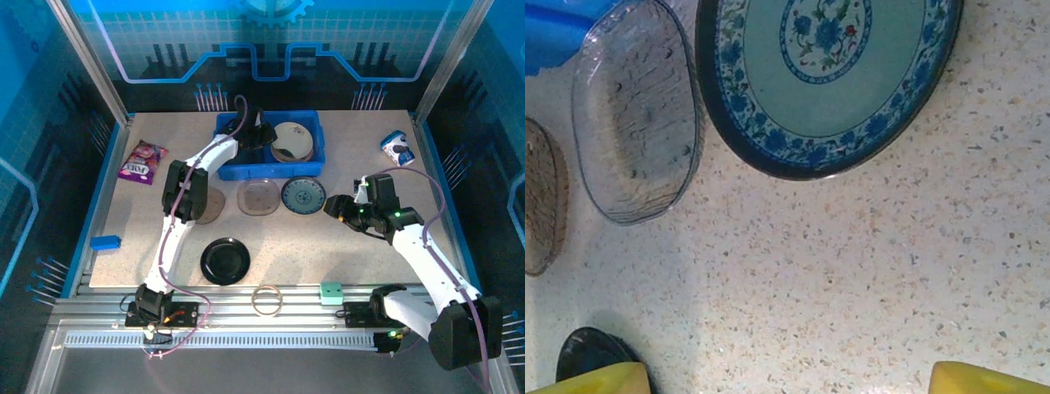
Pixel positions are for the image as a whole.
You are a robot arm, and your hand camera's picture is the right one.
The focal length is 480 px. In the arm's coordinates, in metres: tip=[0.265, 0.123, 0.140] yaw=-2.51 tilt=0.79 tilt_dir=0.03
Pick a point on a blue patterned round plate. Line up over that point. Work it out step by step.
Blue patterned round plate: pixel (829, 28)
Spot straight below the gripper: (994, 281)
Gap right in the image ≈ -0.075 m
Gap up in the image ≈ 0.114 m
Image right, in the arm's axes = (cos(yaw), sin(yaw)) = (cos(-2.51), sin(-2.51)) = (-0.807, -0.590)
Image up, in the arm's axes = (-sin(yaw), cos(yaw)) = (0.590, -0.807)
Move = gap right × image right + gap up × image up = -0.075 × (-0.807, -0.590) + 0.114 × (0.590, -0.807) = (0.128, -0.048) m
Goal = tip + move = (0.265, 0.123) + (0.128, -0.048) = (0.393, 0.075) m
Distance to move = √(0.128² + (-0.048)²) = 0.137 m
Already lined up (within 0.02 m)? 0.137 ≥ 0.02, so no
